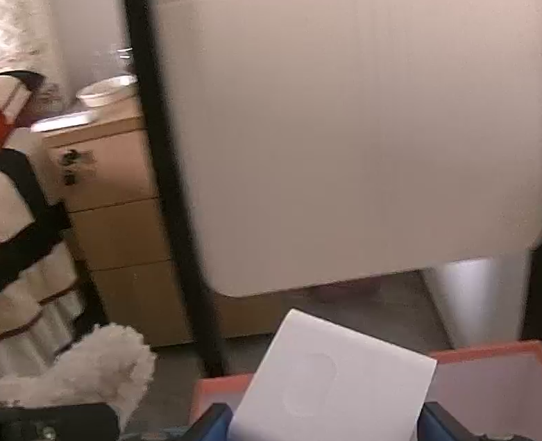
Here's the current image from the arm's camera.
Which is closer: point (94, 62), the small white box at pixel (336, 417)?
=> small white box at pixel (336, 417)
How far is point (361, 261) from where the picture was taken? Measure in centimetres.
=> 41.7
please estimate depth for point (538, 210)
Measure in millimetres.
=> 405
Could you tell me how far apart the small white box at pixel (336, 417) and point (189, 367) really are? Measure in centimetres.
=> 110.2
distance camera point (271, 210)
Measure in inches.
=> 15.4
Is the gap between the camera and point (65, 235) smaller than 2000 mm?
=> yes
